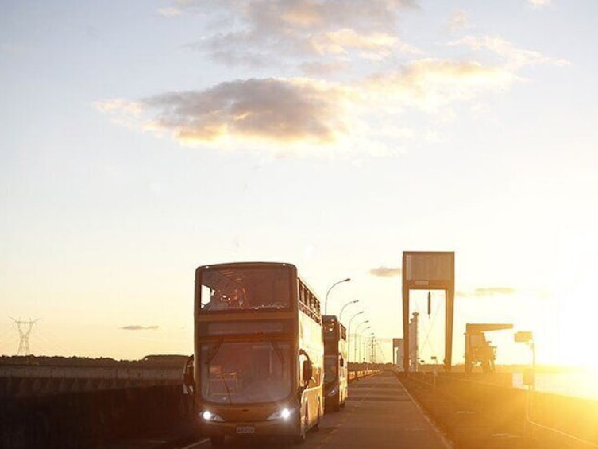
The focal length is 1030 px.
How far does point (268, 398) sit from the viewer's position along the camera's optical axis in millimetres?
26524

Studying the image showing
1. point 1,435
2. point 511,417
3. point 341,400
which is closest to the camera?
point 1,435

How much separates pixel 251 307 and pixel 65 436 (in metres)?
6.06

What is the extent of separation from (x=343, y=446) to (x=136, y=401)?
259 inches

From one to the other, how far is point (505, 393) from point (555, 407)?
868 centimetres

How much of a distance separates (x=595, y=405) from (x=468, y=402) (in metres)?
28.9

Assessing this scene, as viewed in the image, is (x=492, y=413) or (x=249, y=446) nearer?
(x=249, y=446)

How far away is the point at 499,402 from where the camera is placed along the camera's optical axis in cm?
4290

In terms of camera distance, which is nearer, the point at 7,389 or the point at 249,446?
the point at 249,446

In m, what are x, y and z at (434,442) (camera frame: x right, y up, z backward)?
(3.88, -6.26, -29.65)

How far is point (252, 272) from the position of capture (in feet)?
89.5

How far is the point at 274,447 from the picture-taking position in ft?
92.7

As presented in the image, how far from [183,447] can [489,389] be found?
23.5 m

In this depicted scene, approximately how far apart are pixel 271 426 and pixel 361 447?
2.58m

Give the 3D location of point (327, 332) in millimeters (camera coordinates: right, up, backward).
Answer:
(1483, -5609, -53487)

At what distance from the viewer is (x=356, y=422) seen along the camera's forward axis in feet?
131

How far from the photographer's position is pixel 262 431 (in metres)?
26.2

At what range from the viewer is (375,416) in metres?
44.9

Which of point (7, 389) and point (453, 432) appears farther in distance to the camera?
point (7, 389)

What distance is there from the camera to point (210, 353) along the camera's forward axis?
26587mm

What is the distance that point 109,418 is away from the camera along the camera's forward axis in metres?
27.3

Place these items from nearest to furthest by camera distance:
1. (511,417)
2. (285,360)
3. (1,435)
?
(1,435)
(285,360)
(511,417)

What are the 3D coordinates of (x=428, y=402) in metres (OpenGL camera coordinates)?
(7.66, -10.53, -61.05)
